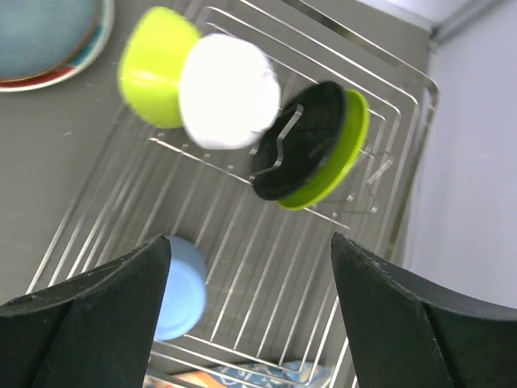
Q1. If the dish rack located at (151, 183) were pushed directly away from the centre of the photo, which way would it move in the image, right or left?
A1. Left

Q2. Which vertical rule-of-thirds line is the dish rack located at (151, 183) nearer to: right or left?
A2. Left

